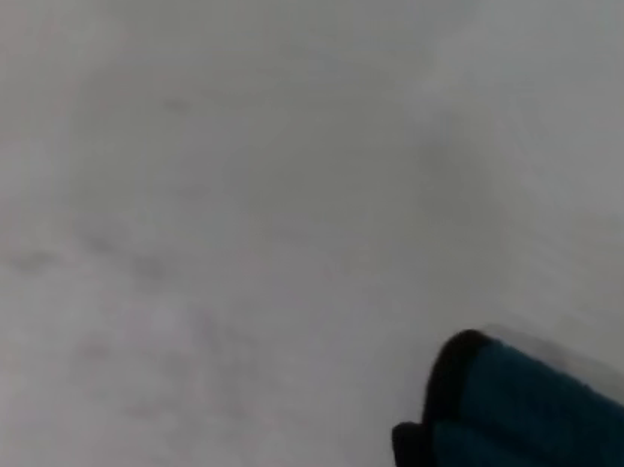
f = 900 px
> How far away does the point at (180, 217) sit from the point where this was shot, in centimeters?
~24.6 centimeters
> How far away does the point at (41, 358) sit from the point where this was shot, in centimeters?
~23.9 centimeters
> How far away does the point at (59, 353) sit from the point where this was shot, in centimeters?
~23.9 centimeters
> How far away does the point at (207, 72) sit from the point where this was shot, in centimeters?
~25.6 centimeters
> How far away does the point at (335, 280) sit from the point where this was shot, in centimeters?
~23.9 centimeters
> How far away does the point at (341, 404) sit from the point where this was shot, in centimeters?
~23.0 centimeters
